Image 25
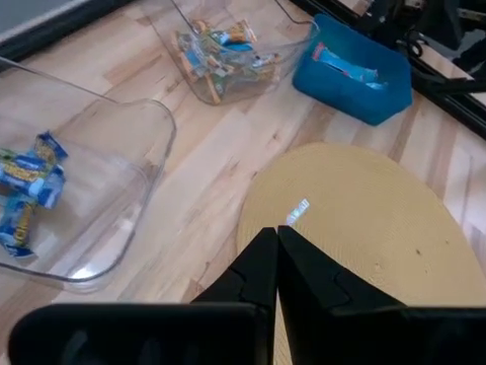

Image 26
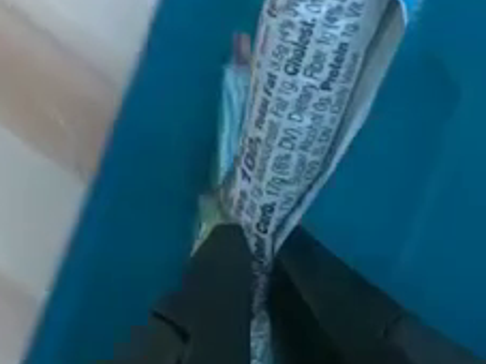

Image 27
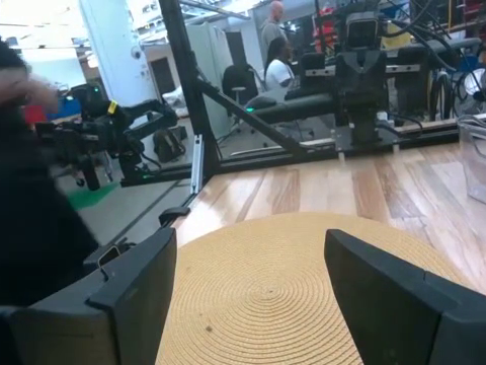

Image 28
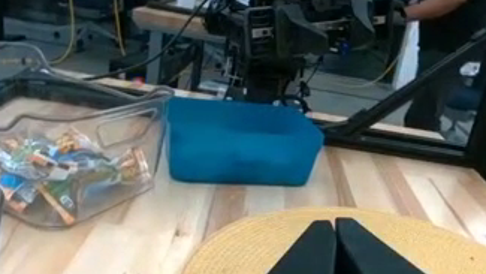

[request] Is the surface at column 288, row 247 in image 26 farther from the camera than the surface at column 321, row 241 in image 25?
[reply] No
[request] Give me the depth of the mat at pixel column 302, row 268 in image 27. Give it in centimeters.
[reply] 39.6
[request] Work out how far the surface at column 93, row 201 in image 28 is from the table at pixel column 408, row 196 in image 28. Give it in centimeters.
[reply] 38.4
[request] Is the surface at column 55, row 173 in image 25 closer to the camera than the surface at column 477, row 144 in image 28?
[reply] Yes
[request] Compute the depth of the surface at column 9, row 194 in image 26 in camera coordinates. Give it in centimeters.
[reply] 24.4
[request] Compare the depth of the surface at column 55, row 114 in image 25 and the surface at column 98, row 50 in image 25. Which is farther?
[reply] surface at column 98, row 50 in image 25
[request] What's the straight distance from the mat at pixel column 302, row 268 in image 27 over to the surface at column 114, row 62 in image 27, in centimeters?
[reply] 334.4
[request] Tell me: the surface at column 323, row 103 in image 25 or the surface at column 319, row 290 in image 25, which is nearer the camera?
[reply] surface at column 319, row 290 in image 25
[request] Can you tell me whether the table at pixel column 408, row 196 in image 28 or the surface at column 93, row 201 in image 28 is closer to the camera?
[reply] surface at column 93, row 201 in image 28
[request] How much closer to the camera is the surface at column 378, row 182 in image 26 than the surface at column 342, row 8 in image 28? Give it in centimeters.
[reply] 32.7
